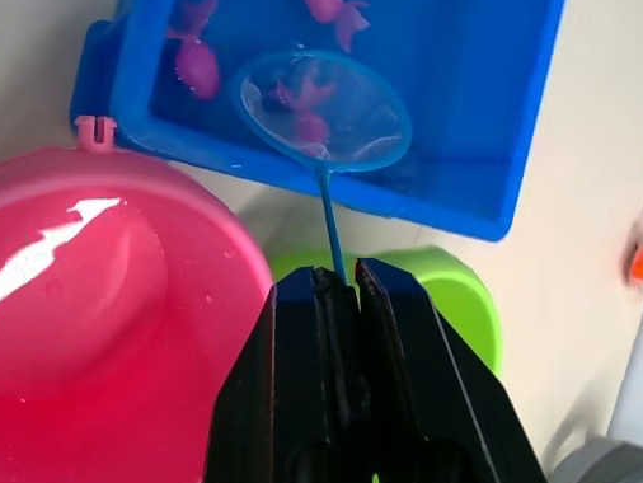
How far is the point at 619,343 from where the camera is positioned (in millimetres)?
568

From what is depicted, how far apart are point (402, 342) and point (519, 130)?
0.23 meters

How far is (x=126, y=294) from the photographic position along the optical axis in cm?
20.8

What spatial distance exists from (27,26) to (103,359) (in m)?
0.14

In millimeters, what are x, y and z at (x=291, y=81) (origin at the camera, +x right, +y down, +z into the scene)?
(-12, -66, 204)

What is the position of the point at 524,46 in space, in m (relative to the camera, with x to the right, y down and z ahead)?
(0.109, -0.105, 0.267)

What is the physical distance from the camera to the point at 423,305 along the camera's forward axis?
0.07m

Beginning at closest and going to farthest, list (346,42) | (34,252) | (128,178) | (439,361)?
(439,361)
(128,178)
(34,252)
(346,42)

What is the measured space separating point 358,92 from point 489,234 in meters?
0.11

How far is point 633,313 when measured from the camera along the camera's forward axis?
0.58 m

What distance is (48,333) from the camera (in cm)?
19.4

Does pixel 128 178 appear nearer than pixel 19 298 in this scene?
Yes

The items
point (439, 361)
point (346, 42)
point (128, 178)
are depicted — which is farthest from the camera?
point (346, 42)

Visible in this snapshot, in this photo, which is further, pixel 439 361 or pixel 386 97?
pixel 386 97

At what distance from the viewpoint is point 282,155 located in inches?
7.52

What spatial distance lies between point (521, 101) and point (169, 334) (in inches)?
8.42

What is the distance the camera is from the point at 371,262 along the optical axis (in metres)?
0.09

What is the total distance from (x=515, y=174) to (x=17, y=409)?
25.5 centimetres

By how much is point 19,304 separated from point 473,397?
0.18 m

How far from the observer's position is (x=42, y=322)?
192 millimetres

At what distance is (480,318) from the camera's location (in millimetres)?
264

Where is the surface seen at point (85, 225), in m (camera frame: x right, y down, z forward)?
(-0.092, -0.006, 0.191)
